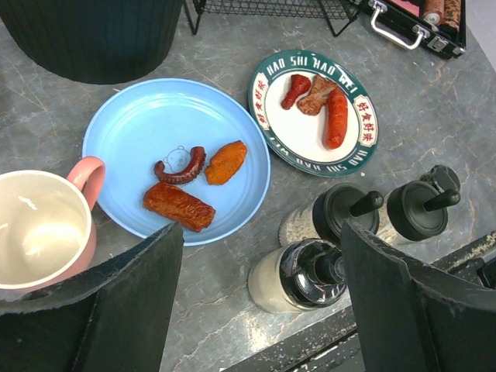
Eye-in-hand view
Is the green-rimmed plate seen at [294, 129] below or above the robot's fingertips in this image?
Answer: Above
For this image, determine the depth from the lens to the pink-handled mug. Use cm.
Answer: About 28.2 cm
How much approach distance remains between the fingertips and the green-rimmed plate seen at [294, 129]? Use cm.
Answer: About 27.0 cm
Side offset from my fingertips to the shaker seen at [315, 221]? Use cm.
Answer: Right: 4.8 cm
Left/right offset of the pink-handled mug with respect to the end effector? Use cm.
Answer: Left: 20.7 cm
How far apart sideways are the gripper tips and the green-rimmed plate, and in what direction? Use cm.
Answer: Right: 4.1 cm
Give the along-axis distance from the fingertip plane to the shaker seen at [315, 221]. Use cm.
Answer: About 9.7 cm
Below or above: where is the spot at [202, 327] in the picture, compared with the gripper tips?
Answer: Below
